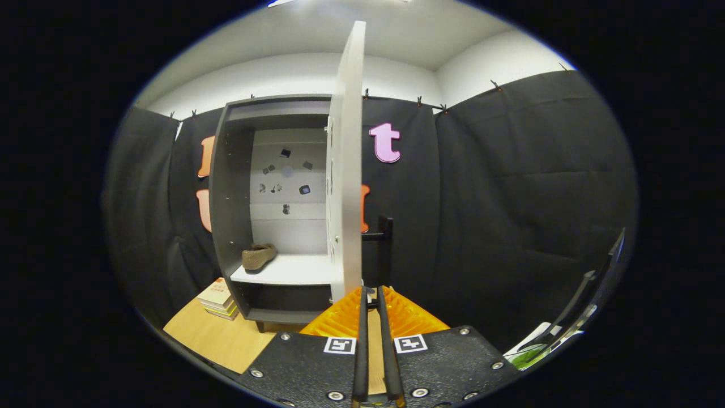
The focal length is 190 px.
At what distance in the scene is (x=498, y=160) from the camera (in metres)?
0.727

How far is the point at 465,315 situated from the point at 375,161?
1.188 m

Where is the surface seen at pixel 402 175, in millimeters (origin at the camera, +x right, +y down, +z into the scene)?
(202, -236, 1043)

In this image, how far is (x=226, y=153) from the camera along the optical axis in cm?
43.2

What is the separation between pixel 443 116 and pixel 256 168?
1.163 m

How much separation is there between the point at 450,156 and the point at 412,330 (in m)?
1.136

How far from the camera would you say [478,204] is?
2.802 feet

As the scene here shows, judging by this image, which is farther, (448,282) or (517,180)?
(448,282)

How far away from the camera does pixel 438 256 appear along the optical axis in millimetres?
1062

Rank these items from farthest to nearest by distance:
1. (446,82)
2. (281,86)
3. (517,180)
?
(446,82)
(281,86)
(517,180)

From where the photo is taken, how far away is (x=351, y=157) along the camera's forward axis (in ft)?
0.410

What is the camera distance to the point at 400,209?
1041 mm

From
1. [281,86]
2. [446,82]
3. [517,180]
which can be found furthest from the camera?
[446,82]

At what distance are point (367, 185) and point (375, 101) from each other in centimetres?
65.3

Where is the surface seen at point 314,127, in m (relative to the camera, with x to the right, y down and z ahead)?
(-0.226, -0.409, 0.689)

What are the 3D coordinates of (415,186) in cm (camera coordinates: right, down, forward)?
(27.9, -16.5, 104.6)

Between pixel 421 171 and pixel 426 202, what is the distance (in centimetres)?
20.6

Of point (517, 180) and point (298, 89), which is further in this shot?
point (298, 89)

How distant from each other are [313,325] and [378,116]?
119.2cm

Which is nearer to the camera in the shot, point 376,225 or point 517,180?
point 517,180

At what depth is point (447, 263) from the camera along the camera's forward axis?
1.003 meters

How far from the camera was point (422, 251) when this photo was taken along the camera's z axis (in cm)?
105.9

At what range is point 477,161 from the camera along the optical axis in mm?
853
